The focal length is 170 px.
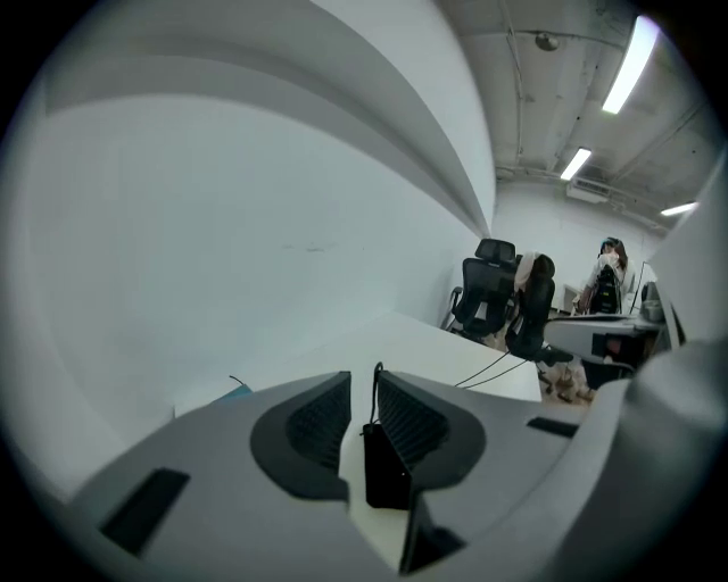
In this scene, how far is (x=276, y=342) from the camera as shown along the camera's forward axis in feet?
1.220

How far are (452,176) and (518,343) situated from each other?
1.297 metres

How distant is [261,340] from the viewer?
1.111ft

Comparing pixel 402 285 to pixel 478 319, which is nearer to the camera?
pixel 402 285

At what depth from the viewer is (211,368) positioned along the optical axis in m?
0.259

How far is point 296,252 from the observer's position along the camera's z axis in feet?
1.162

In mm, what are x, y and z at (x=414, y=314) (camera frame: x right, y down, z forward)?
(298, 140, 997)

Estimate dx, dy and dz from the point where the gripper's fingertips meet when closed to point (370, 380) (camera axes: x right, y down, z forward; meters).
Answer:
(0.005, 0.159, 0.272)

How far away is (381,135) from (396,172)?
0.441ft

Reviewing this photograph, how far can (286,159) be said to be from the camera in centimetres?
27.0

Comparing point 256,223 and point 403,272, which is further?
point 403,272

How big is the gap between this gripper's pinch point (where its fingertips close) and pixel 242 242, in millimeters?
307

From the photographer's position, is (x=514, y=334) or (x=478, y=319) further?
(x=478, y=319)

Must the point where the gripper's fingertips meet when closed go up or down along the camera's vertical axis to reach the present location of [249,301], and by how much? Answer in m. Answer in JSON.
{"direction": "up", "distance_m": 0.032}

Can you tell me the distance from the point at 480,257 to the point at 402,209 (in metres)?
1.031

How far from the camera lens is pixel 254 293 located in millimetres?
306

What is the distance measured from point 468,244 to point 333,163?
6.604 ft

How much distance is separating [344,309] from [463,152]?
0.884 metres

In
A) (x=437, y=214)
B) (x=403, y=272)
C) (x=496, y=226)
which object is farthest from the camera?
(x=496, y=226)

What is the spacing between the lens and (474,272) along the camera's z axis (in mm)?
1329

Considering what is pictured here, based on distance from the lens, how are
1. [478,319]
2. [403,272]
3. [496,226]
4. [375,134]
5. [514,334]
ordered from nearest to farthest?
[375,134] < [403,272] < [514,334] < [478,319] < [496,226]

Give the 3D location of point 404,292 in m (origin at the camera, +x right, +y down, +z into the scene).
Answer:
(0.191, 0.008, 0.811)

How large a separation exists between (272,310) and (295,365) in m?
0.154

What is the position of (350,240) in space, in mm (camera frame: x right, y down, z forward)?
(-38, -140, 464)

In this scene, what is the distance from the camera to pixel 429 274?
102.0 centimetres

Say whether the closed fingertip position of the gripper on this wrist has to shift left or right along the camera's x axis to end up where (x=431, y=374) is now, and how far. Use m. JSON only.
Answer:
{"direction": "right", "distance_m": 0.167}

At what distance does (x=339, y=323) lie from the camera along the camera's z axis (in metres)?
0.522
